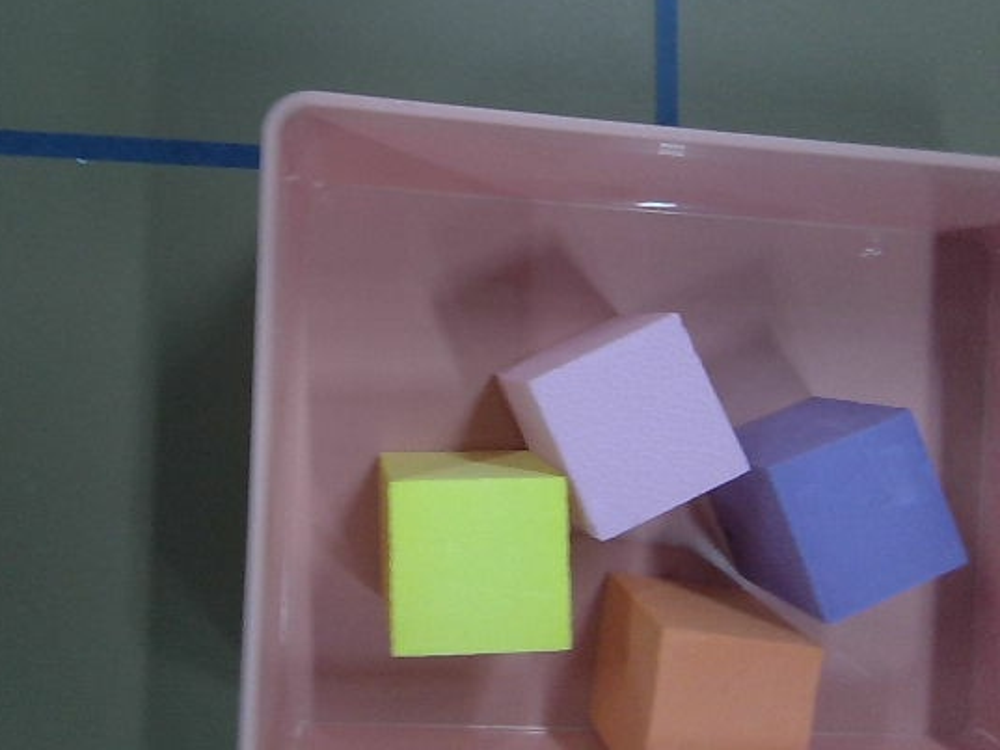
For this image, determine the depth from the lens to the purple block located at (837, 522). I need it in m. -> 0.316 metres
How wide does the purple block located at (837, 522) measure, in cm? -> 8.2 centimetres
